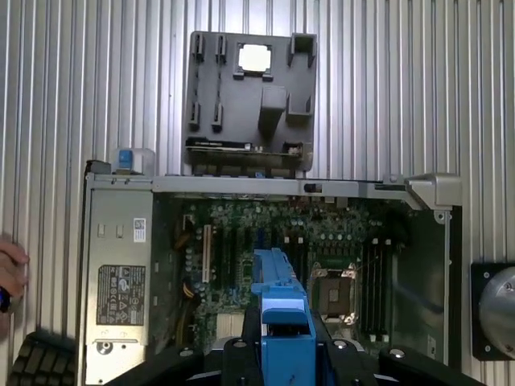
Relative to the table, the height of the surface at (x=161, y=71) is 0.0 centimeters.
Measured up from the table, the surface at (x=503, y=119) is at 0.0 centimeters.
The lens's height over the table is 51.0 centimeters.
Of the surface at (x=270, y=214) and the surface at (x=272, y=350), the surface at (x=272, y=350) is higher.
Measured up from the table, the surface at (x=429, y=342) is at 12.2 centimeters.
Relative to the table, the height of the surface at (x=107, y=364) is 16.5 centimeters.
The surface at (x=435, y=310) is 13.6 centimeters above the table.
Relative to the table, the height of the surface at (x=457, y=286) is 17.0 centimeters.
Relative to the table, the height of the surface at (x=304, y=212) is 2.1 centimeters.
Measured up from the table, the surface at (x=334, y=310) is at 2.0 centimeters.
